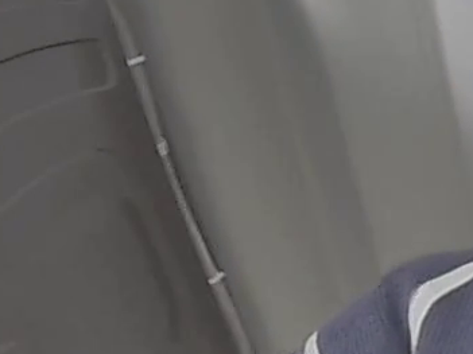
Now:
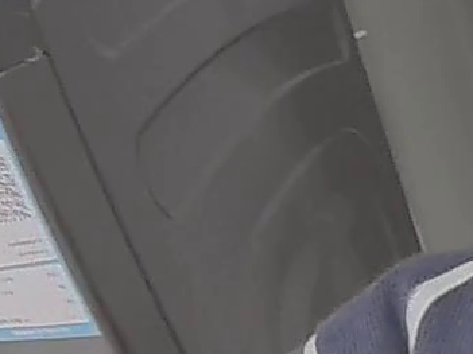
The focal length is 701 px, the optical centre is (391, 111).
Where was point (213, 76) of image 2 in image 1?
out of view
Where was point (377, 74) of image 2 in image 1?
[180, 92]
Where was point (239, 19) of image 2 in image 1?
out of view
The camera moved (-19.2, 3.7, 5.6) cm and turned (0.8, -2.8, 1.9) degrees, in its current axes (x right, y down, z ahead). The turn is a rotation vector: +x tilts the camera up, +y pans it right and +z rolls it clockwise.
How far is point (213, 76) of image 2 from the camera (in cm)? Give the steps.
In image 1: out of view, so can't triangulate
Estimated depth ≈ 38.9 cm
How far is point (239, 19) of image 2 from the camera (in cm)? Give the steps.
In image 1: out of view, so can't triangulate
Estimated depth ≈ 43.0 cm
